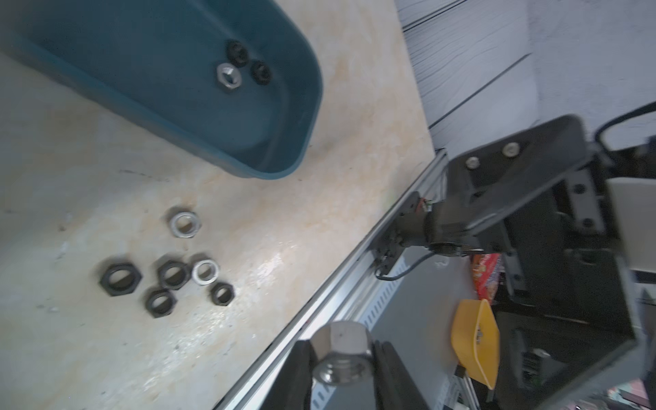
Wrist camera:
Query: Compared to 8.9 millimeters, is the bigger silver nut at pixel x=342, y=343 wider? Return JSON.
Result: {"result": true}
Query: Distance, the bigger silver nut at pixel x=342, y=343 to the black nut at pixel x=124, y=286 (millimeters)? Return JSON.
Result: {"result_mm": 209}
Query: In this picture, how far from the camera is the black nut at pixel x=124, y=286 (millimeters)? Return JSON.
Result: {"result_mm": 190}
